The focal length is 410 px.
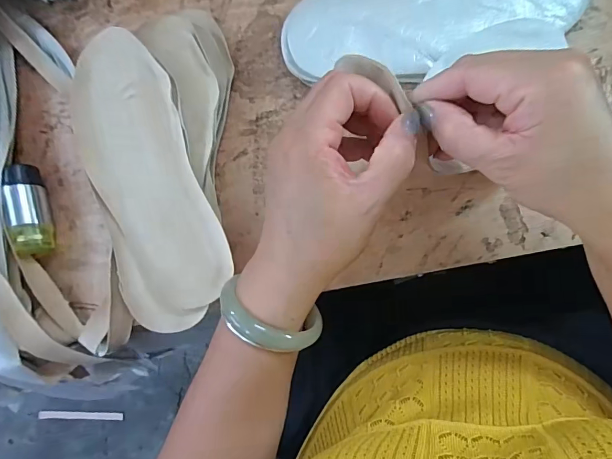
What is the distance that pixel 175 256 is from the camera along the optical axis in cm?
35.3

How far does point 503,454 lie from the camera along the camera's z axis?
21.3 cm

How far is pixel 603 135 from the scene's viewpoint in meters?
0.19

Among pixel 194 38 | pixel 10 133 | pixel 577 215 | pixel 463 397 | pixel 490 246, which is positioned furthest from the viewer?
pixel 10 133

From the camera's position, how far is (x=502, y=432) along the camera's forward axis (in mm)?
234

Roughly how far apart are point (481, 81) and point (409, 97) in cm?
4.1

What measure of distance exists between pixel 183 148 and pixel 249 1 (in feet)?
0.50

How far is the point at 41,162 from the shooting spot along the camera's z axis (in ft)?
1.41

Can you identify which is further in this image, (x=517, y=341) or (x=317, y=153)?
(x=517, y=341)

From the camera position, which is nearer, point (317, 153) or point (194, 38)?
point (317, 153)

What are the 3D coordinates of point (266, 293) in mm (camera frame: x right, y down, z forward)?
(-22, 38, 241)

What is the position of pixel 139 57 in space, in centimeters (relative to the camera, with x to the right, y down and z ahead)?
(-13.6, -14.0, 37.9)

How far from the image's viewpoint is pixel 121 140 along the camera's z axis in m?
0.37

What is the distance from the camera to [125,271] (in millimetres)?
366

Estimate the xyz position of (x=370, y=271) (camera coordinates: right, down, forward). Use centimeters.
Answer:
(5.6, 3.7, 34.2)

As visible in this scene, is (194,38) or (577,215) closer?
(577,215)

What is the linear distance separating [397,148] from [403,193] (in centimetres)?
13.6

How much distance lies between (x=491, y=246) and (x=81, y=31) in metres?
0.43

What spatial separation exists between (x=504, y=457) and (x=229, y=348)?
177 millimetres

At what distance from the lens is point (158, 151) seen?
0.37 metres

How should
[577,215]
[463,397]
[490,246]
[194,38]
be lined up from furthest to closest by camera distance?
[194,38] > [490,246] > [463,397] > [577,215]

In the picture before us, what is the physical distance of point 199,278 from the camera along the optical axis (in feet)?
1.14

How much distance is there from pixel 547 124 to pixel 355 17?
0.732 feet
